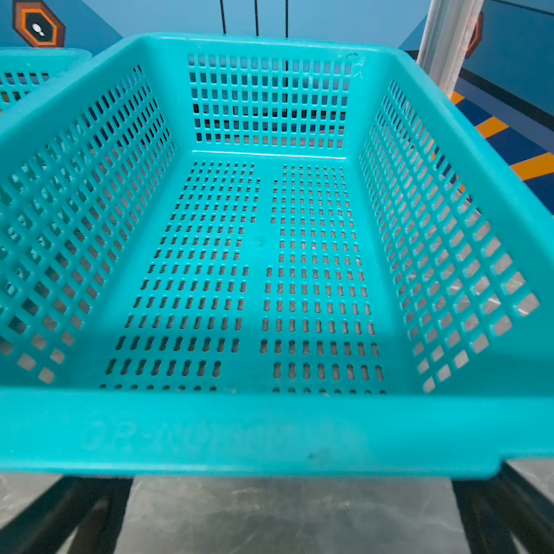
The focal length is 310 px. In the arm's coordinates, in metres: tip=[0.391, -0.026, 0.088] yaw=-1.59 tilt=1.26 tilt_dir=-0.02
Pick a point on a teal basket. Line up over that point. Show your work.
Teal basket: pixel (230, 266)
Going straight down, the gripper lands at: (298, 448)
Offset right in the image ≈ -0.054 m
Offset up in the image ≈ 0.146 m
Image right, in the arm's axes = (cos(yaw), sin(yaw)) = (cos(-1.59), sin(-1.59)) = (-0.019, -1.000)
Image up, in the arm's axes = (-sin(yaw), cos(yaw)) = (1.000, -0.019)
Move = offset right × image right + offset up × image up = -0.054 × (-0.019, -1.000) + 0.146 × (1.000, -0.019) = (0.147, 0.051) m
Target = tip + move = (0.391, -0.026) + (0.147, 0.051) = (0.538, 0.025) m
Length of the move = √(0.147² + 0.051²) = 0.156 m
Lined up already (within 0.02 m)? 0.156 ≥ 0.02, so no
